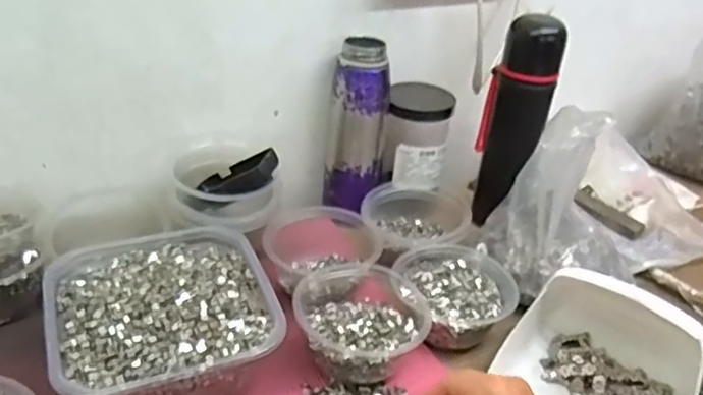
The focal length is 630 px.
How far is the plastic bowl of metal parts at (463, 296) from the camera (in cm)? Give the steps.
Edge pixels: (424, 245), (473, 347)
True span ≈ 11.1 cm
Span in the image = √((473 - 424)² + (347 - 245)²) = 113 px
Distance = focal length × true span / span in the image = 630 × 11.1 / 113 = 61.9 cm
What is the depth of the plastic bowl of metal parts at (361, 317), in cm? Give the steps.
Edge pixels: (295, 318), (431, 318)
True span ≈ 12.3 cm
Span in the image = 431 - 295 = 136 px
Distance = focal length × true span / span in the image = 630 × 12.3 / 136 = 57.0 cm
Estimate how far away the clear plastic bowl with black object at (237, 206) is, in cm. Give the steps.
Edge pixels: (174, 190), (279, 190)
True span ≈ 10.5 cm
Span in the image = 279 - 174 = 105 px
Distance = focal length × true span / span in the image = 630 × 10.5 / 105 = 63.0 cm
